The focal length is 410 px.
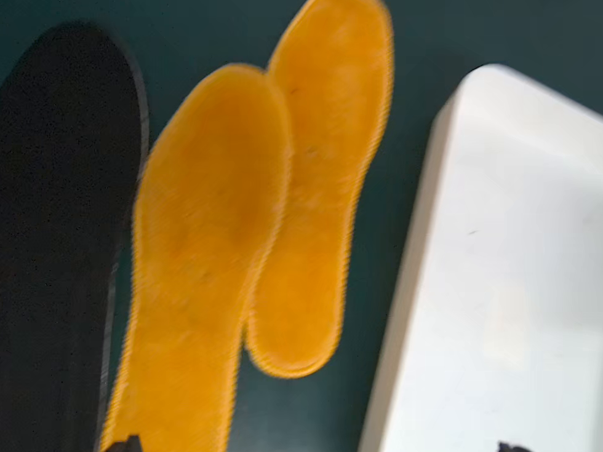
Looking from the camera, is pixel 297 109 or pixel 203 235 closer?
pixel 203 235

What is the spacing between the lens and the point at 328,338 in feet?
0.805

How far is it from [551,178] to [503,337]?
0.386 ft

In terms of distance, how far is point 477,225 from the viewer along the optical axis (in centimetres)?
28.0

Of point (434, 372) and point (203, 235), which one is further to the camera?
point (434, 372)

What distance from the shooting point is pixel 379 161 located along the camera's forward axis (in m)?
0.273

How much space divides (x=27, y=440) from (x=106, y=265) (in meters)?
0.084

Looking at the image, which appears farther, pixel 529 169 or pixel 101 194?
pixel 529 169

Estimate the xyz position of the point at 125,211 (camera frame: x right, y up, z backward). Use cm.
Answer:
(-9.4, 0.7, -23.0)

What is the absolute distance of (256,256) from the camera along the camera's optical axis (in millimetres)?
239

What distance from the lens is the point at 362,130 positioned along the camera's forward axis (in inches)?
10.54

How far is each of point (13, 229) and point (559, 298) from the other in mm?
340

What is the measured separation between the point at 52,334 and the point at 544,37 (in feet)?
1.263

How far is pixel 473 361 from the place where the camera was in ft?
0.863

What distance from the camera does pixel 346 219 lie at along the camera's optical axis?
10.14 inches

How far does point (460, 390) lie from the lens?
10.15 inches

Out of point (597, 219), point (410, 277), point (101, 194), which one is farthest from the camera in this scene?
point (597, 219)

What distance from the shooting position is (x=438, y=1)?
11.92 inches

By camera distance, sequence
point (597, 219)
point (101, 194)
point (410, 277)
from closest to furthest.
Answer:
point (101, 194) < point (410, 277) < point (597, 219)

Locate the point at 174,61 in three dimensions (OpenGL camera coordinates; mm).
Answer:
(-75, 91, -254)

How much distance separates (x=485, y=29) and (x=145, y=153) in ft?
0.843

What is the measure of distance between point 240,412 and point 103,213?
126 mm

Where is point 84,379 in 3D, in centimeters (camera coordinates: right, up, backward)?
(-10.8, -7.2, -21.2)
